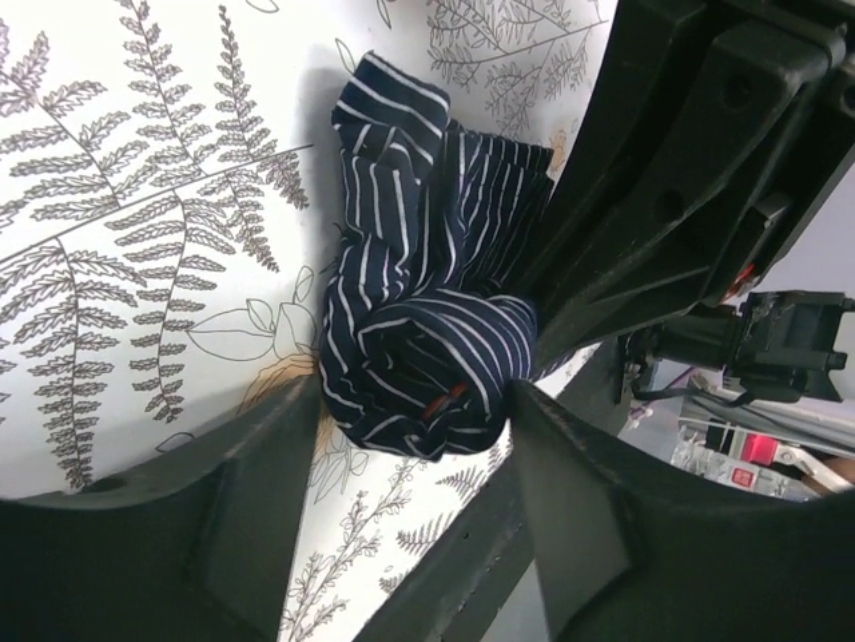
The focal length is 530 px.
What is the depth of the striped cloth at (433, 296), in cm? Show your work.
Actual size ≈ 9.9 cm
Endpoints: (425, 458), (445, 94)
Size in pixels = √((445 - 425)² + (458 - 94)²) = 365 px
Distance from the camera = focal length · actual size / size in pixels = 530 · 9.9 / 365 = 14.4 cm
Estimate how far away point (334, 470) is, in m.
0.177
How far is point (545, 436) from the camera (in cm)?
10.6
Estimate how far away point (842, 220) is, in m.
0.602
